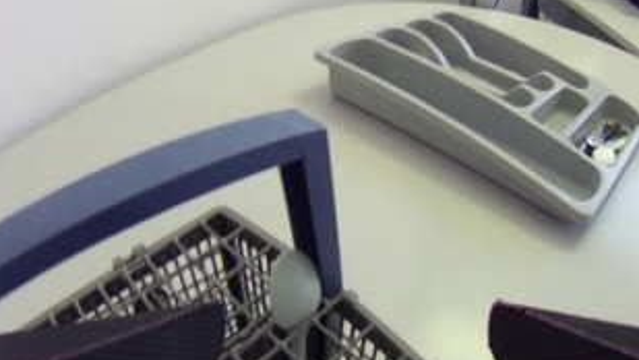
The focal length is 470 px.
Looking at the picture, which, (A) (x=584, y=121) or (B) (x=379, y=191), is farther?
(A) (x=584, y=121)

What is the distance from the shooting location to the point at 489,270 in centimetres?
36.1

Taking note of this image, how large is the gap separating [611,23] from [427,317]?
3.243 ft

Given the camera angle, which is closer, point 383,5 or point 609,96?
point 609,96

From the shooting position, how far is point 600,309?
322 mm

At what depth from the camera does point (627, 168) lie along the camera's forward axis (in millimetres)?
472

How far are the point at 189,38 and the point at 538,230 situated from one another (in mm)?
570

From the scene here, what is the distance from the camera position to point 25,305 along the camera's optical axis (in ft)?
1.063

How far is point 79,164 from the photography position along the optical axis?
468 mm

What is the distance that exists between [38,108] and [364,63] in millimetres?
436

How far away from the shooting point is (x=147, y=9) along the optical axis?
61.0 cm

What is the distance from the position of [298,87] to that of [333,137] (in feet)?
0.393

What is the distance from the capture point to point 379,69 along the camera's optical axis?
1.918 ft

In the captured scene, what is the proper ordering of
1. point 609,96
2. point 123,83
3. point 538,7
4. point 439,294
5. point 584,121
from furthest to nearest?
point 538,7, point 123,83, point 609,96, point 584,121, point 439,294

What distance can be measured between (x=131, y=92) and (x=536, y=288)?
537 millimetres

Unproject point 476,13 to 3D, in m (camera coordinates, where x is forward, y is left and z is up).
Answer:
(0.866, -0.311, 0.339)

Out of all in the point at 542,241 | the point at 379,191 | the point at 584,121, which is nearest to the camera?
the point at 542,241

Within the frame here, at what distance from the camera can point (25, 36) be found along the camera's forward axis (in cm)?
47.9

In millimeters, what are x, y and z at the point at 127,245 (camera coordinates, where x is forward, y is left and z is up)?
(380, 167, -55)

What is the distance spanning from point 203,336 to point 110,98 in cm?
56.5

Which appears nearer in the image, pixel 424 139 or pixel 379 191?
pixel 379 191

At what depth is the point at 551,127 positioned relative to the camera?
0.511 meters

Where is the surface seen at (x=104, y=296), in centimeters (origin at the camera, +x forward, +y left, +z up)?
(19.6, 10.0, -5.3)
